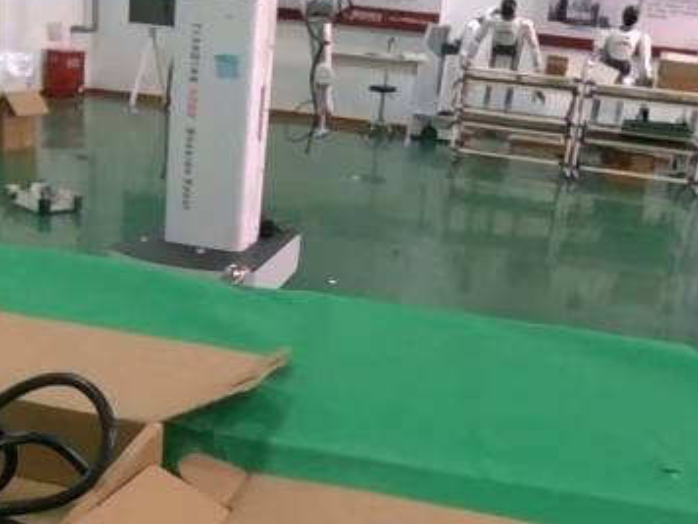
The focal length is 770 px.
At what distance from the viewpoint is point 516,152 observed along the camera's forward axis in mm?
6318

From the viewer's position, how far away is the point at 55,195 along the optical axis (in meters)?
3.97

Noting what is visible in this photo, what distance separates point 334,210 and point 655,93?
9.719ft

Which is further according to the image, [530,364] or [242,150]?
[242,150]

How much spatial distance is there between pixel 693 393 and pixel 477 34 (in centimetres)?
590.1

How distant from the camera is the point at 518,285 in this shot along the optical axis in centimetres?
356.0

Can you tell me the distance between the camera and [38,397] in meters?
0.45

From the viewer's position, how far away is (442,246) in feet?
13.24

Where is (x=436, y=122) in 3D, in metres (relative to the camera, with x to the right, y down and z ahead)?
(0.736, -1.174, 6.523)

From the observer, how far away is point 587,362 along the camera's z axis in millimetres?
694

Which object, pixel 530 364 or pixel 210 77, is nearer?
pixel 530 364

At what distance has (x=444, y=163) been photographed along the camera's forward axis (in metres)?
6.03

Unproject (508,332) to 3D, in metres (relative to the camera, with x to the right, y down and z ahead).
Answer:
(0.155, 0.068, 0.744)

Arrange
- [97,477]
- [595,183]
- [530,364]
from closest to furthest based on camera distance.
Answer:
[97,477] < [530,364] < [595,183]

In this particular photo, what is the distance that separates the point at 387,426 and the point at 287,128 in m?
5.98

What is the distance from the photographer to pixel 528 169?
20.228 ft

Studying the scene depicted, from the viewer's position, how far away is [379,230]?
420.1 cm

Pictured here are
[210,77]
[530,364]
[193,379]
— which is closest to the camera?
[193,379]

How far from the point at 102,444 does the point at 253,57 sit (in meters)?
2.30

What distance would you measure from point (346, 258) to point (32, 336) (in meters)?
3.08

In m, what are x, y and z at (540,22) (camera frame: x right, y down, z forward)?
(1.590, -1.989, 6.424)

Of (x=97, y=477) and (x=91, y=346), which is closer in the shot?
(x=97, y=477)

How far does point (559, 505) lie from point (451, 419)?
0.384 feet
